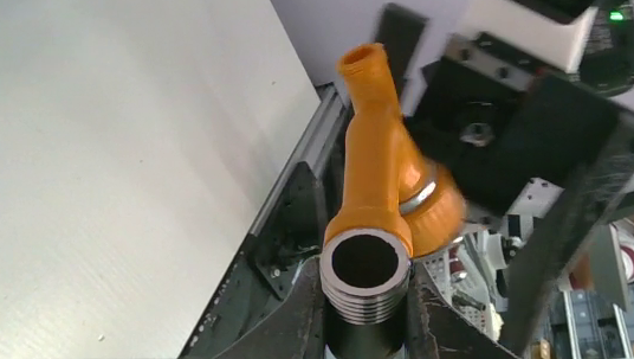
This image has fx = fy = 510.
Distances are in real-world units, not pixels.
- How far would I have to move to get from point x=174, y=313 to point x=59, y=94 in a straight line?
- Going straight from point x=174, y=313 to point x=59, y=94 covers 19.9 cm.
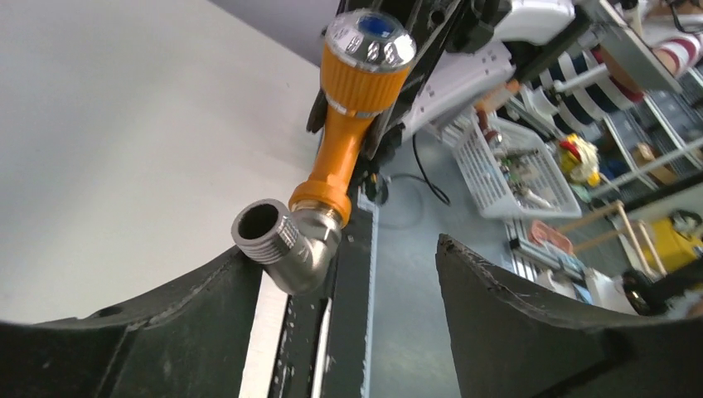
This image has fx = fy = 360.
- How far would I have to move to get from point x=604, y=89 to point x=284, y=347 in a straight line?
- Going straight from point x=604, y=89 to point x=284, y=347 covers 147.0 cm.
